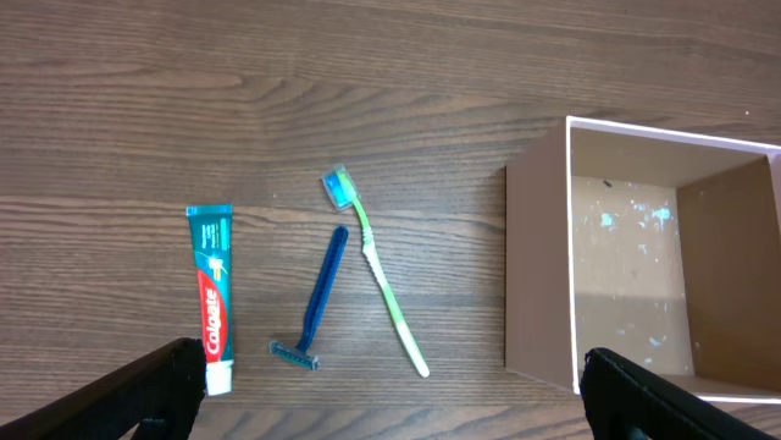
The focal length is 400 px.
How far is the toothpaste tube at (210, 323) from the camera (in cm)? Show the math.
Physical size ≈ 14.4 cm
Opposite edges: (209, 206), (211, 395)
Apparent size = √((211 - 209)² + (395 - 206)²) = 189 px
Depth = focal length · physical size / apparent size = 400 · 14.4 / 189 = 30.5 cm
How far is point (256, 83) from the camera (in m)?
0.359
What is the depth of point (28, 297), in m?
0.295
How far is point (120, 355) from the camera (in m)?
0.296
